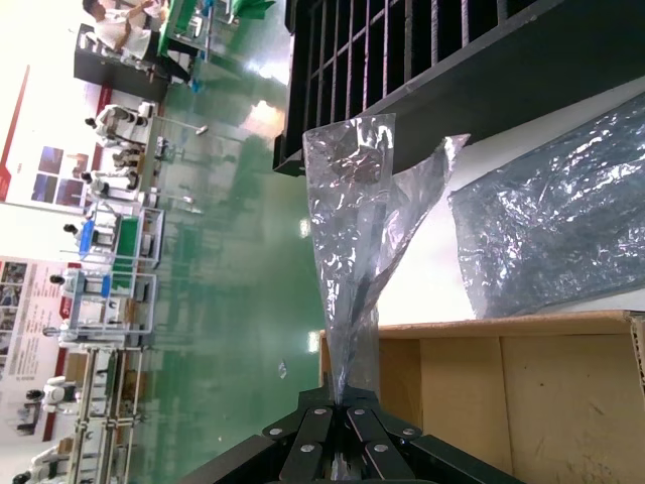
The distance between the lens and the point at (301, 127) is 64.0 centimetres.
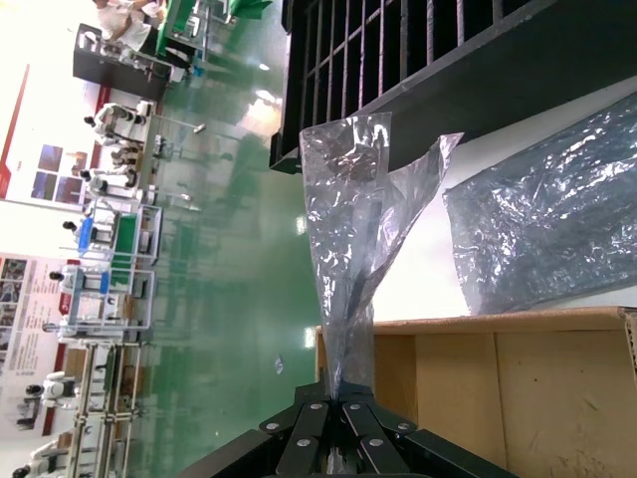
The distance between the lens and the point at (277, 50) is 332.9 centimetres.
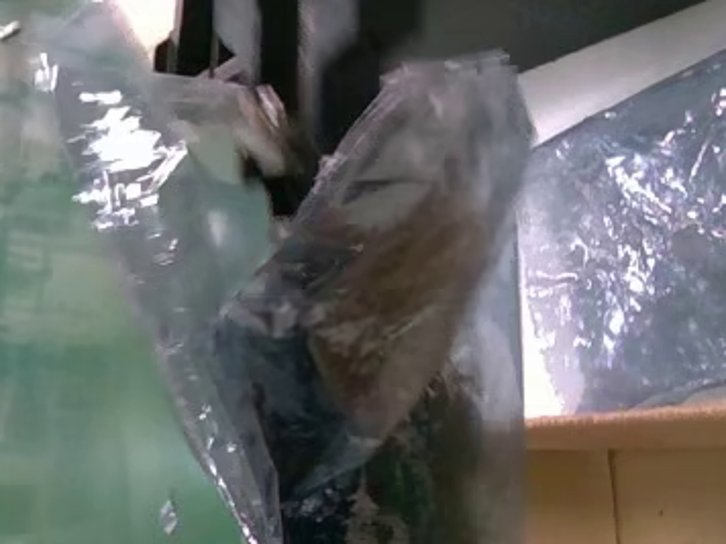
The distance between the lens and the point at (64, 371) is 329.9 centimetres.
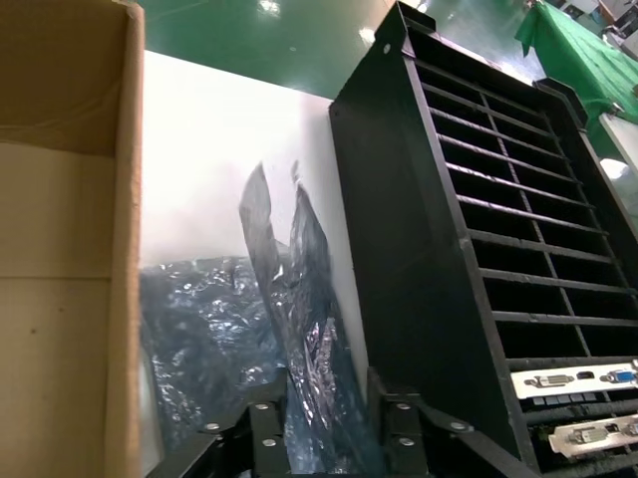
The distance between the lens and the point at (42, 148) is 33.2 centimetres.
